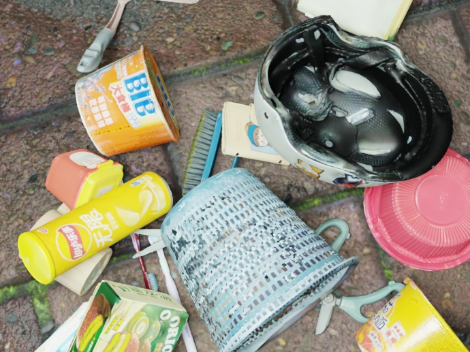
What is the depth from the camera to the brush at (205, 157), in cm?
93.2
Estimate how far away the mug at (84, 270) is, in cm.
90.3
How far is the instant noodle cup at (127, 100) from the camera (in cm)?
91.4
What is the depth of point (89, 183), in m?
0.868
